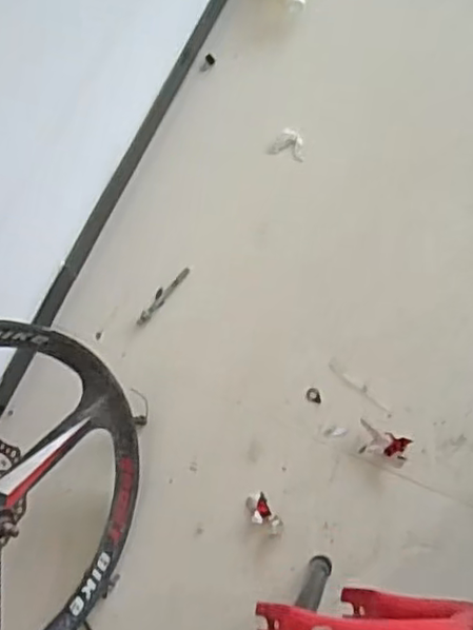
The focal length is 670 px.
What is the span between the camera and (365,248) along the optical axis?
3.275 ft

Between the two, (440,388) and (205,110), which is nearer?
(440,388)

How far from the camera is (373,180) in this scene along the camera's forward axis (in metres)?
1.041

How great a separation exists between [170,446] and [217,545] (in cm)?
14.2

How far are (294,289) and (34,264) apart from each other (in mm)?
369

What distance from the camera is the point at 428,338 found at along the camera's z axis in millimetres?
962

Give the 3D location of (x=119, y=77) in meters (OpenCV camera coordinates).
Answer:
(-0.156, -0.318, 0.873)

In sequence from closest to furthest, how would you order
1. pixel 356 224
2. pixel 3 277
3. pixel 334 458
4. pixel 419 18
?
pixel 3 277 < pixel 334 458 < pixel 356 224 < pixel 419 18

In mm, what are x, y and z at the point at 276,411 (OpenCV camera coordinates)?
(56, 133, 937)

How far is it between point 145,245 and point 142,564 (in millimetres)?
440

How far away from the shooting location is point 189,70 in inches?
43.06

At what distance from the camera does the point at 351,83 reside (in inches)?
44.62

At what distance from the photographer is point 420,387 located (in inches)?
37.09

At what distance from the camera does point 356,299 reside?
976 mm

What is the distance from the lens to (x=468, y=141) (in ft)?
3.578

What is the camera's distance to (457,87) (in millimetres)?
1157

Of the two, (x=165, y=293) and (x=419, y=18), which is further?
(x=419, y=18)

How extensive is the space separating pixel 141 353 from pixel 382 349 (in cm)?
34.6

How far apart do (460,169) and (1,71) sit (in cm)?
71.4

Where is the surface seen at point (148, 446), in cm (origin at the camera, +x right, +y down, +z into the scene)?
(-12.1, 17.8, 92.9)

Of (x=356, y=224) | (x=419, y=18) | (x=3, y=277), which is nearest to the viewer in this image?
(x=3, y=277)

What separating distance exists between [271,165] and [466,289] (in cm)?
35.4

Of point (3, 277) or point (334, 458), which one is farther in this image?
point (334, 458)
